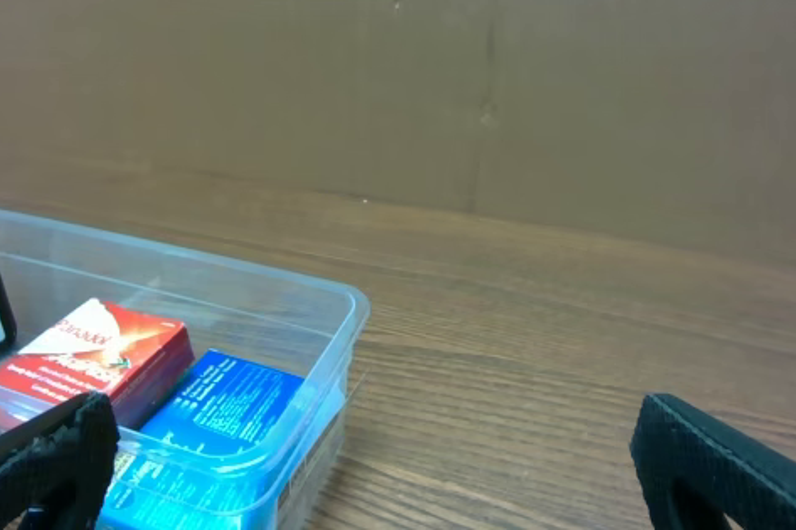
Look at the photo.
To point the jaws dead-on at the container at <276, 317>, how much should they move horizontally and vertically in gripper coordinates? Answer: Left: 55 mm / down: 113 mm.
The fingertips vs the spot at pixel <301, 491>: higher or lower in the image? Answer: Higher.
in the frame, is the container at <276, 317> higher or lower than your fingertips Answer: Higher.
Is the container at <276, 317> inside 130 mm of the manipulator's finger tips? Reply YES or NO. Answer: NO.
